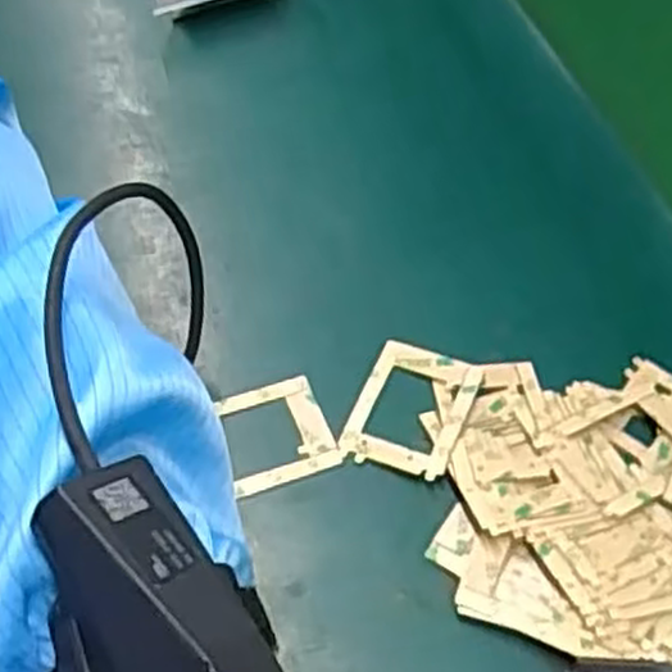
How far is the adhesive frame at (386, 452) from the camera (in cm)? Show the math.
Edges: (433, 351), (383, 467)
True size ~ 4.7 cm
Size in the image = sqrt((433 - 383)**2 + (467 - 351)**2) = 126 px
Focal length ~ 960 px
Depth = focal length * true size / size in the image = 960 * 4.7 / 126 = 35.8 cm
